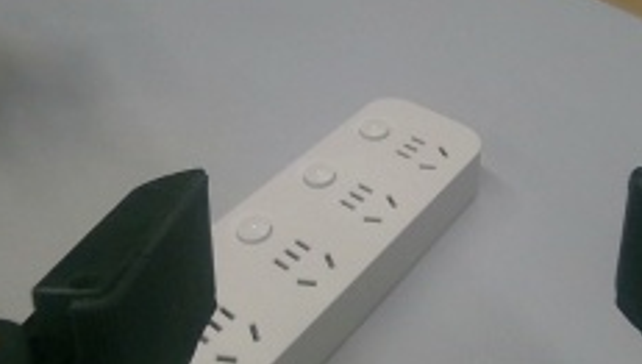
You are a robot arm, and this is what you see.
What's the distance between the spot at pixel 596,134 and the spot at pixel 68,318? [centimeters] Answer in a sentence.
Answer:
The spot at pixel 68,318 lies at a distance from the spot at pixel 596,134 of about 34.0 cm.
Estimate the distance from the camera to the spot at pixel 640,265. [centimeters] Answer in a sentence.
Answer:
In camera coordinates, the spot at pixel 640,265 has a depth of 8.9 cm.
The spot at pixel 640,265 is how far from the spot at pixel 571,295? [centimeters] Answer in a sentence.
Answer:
Taking depth into account, the spot at pixel 571,295 and the spot at pixel 640,265 are 19.1 cm apart.
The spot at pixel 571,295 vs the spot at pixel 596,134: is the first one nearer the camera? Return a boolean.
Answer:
true
